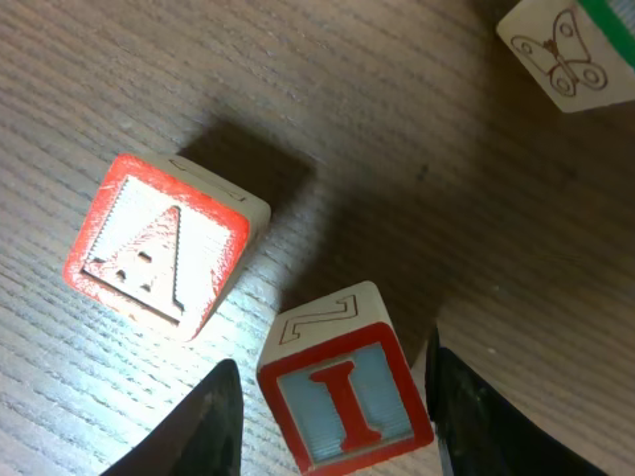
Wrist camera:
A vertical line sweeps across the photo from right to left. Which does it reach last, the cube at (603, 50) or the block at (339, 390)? the block
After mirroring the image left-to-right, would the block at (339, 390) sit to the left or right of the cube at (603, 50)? right
